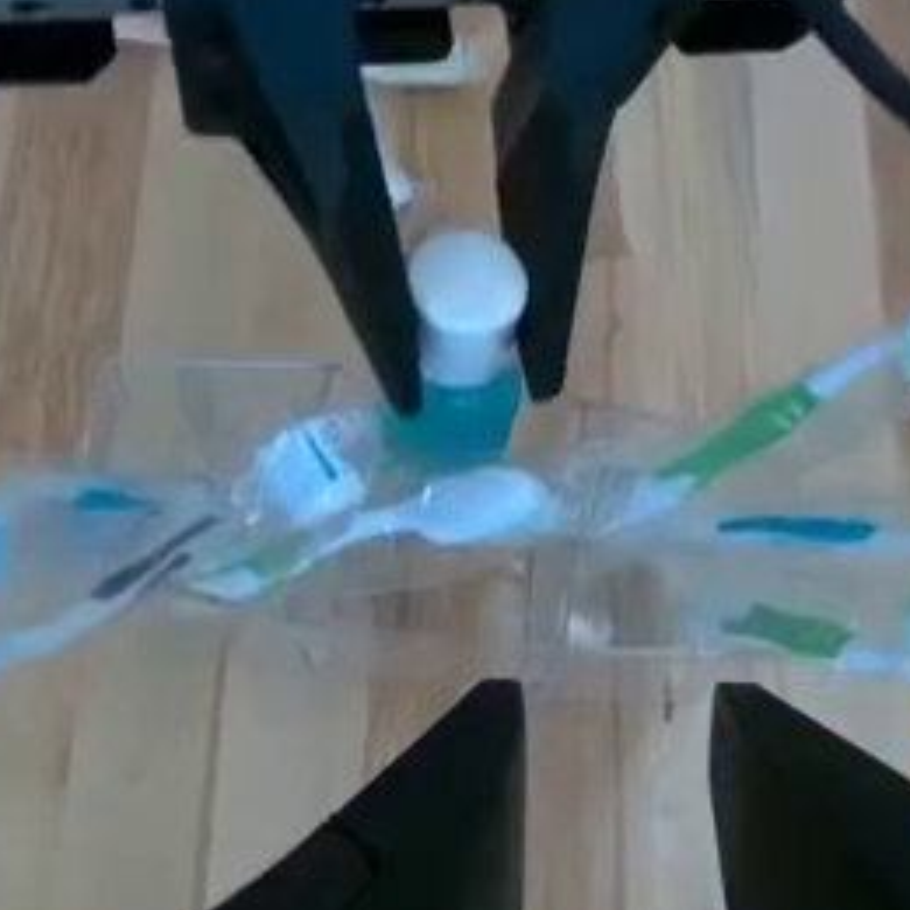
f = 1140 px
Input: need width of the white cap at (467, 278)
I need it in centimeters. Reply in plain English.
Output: About 1.8 cm across.
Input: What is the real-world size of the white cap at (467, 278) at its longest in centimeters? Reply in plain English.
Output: I make the white cap at (467, 278) about 2.7 cm.
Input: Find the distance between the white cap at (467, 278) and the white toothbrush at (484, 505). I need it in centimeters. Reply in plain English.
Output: ~4.0 cm
